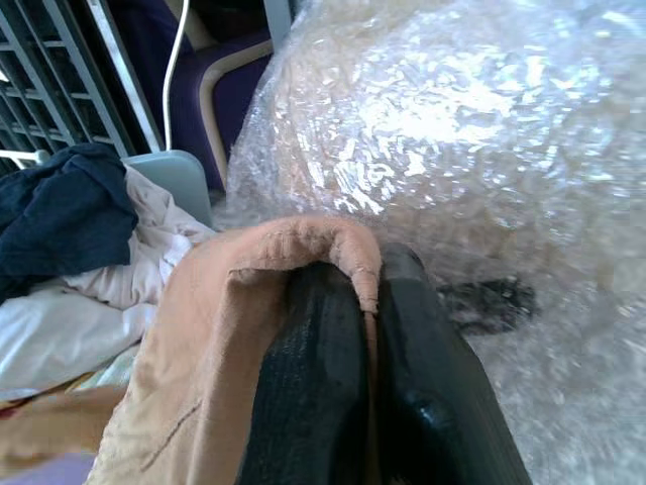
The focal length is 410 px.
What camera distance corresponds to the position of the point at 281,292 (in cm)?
8.2

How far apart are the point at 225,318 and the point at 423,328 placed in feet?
0.130

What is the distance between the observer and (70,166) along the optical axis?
0.404 metres

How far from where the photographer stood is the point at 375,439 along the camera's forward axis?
6.3cm

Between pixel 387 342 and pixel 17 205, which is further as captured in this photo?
pixel 17 205

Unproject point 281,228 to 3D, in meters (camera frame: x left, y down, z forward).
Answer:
(0.008, -0.001, 0.082)

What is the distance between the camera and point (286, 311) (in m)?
0.083

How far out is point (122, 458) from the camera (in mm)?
158

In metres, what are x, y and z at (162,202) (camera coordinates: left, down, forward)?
(0.191, -0.039, 0.500)

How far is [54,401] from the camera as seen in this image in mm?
325

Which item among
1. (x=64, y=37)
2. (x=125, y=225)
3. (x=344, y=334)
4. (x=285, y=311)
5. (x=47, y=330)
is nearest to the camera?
(x=344, y=334)

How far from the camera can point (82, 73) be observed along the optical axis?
3.194 feet

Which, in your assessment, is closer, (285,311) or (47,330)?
(285,311)

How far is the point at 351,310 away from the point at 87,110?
3.813ft

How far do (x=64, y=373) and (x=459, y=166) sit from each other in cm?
38.1

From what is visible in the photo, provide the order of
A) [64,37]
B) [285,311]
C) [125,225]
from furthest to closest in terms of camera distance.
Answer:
[64,37] → [125,225] → [285,311]

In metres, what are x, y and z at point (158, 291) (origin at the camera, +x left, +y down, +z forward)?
(0.159, 0.056, 0.406)

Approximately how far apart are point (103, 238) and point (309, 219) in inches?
15.40

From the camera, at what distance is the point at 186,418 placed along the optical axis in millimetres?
125

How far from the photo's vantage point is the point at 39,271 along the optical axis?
1.202 ft

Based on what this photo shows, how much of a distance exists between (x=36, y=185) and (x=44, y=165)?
1.24 inches

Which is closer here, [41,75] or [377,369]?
[377,369]

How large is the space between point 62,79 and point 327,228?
1174 millimetres
